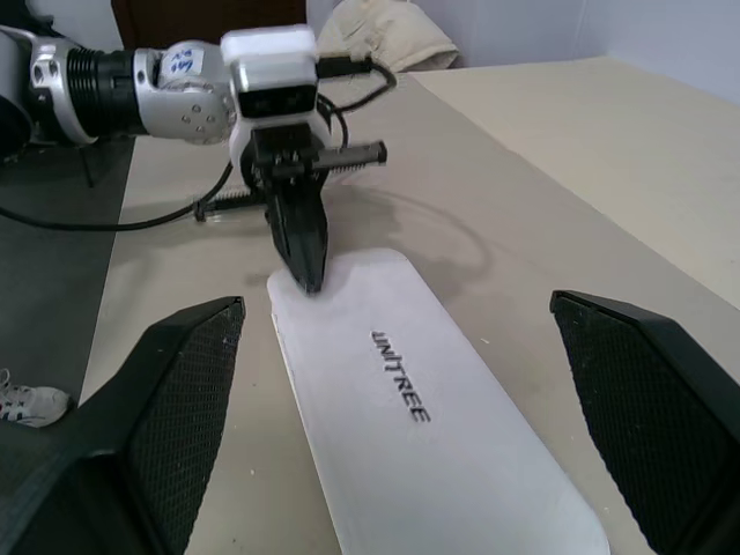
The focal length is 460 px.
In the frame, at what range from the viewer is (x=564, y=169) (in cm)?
44.7

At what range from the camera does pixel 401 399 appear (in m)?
0.225

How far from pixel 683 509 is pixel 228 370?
7.9 centimetres

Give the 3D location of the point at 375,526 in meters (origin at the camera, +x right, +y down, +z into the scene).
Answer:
(0.005, 0.100, 0.178)

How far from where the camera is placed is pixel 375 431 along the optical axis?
211mm

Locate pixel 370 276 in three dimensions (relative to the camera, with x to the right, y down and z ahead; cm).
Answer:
(0.5, 0.1, 30.0)

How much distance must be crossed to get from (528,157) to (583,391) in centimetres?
42.2

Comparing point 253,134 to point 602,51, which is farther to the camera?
point 602,51

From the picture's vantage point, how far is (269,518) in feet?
0.597

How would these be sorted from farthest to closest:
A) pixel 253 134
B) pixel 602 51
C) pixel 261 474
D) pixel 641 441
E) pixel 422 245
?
pixel 602 51 > pixel 422 245 > pixel 253 134 > pixel 261 474 > pixel 641 441

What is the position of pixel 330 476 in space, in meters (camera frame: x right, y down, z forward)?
(-0.014, 0.087, 0.195)

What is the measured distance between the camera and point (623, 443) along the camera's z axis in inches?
2.98

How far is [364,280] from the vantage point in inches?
11.72

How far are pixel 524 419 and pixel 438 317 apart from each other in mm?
78

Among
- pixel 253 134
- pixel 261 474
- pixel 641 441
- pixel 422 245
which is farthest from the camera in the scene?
pixel 422 245

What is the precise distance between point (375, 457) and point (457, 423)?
4.2 centimetres

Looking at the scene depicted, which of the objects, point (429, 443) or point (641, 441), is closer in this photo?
point (641, 441)

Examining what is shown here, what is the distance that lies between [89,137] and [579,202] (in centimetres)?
38.9

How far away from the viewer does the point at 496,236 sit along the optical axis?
1.147 feet

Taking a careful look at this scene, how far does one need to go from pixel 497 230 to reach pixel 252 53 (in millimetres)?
218

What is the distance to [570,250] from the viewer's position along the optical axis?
0.336m

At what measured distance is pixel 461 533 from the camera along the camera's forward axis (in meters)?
0.175
